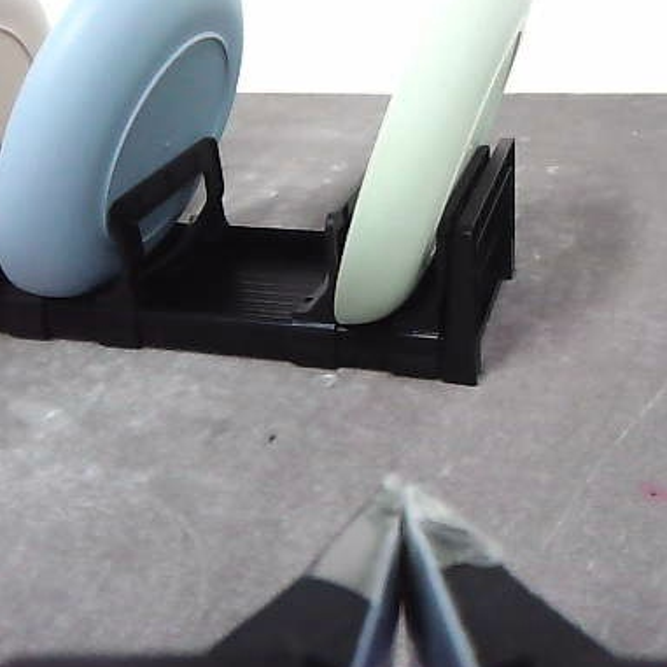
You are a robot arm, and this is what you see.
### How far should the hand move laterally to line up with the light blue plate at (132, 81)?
Something like 11.4 cm to the left.

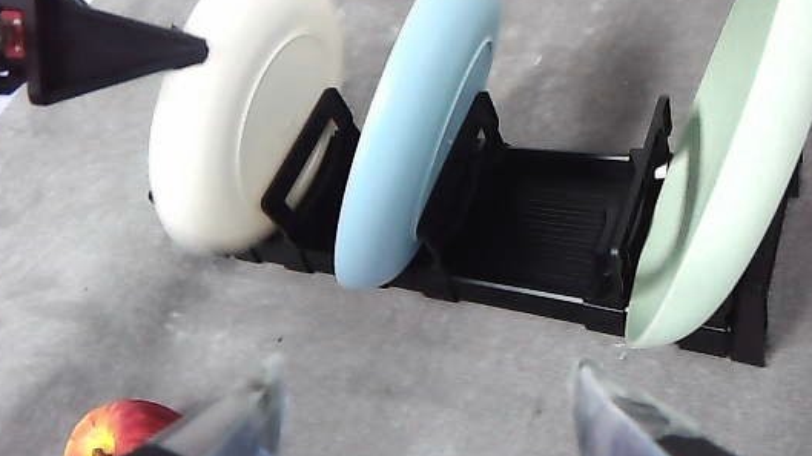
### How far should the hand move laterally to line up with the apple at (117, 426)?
Something like 18.0 cm to the left.

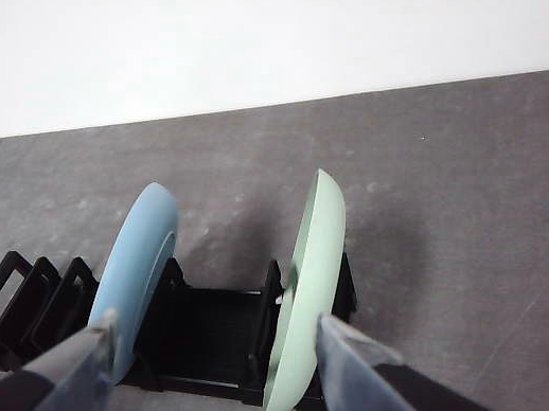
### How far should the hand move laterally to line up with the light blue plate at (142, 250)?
Something like 5.8 cm to the left.

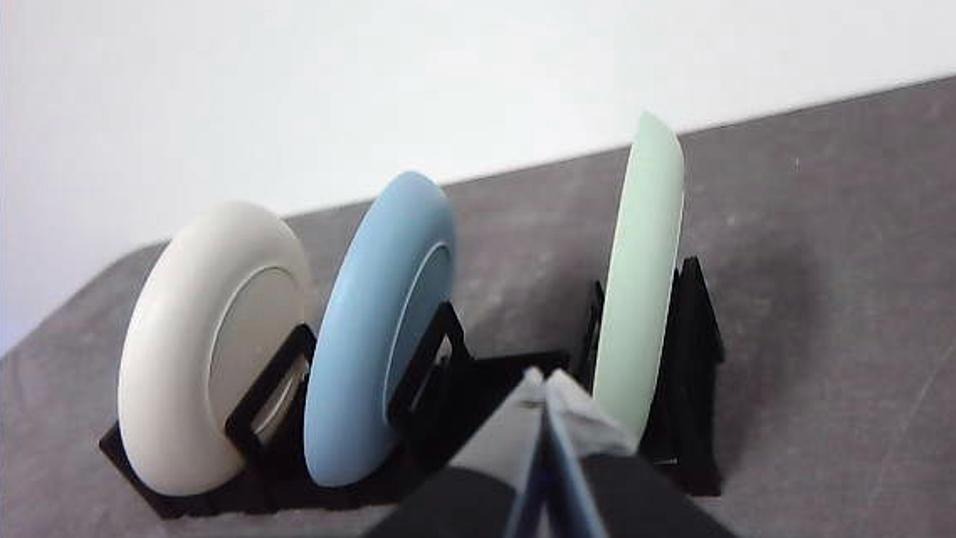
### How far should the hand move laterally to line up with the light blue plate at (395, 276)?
Something like 7.9 cm to the left.

